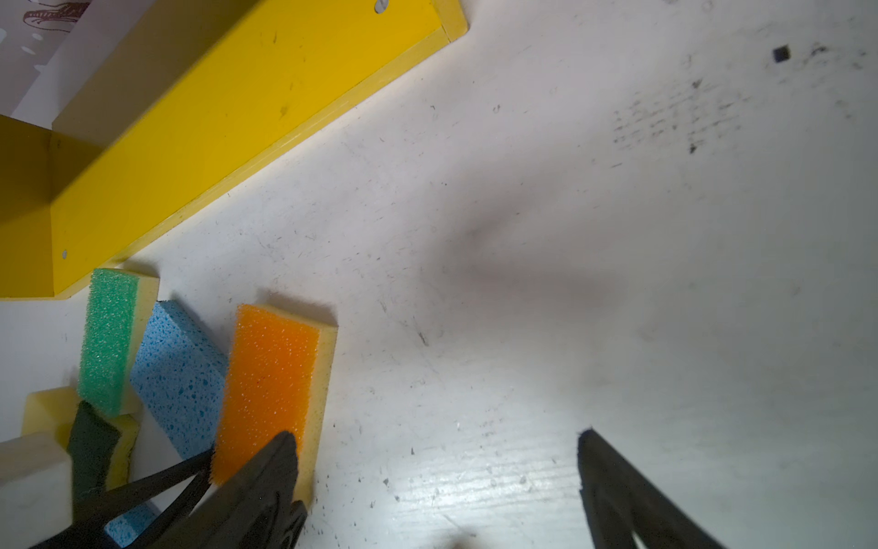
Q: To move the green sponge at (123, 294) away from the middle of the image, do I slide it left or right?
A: left
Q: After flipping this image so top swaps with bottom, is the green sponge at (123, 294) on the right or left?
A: left
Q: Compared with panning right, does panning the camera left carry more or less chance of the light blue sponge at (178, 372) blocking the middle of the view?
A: more
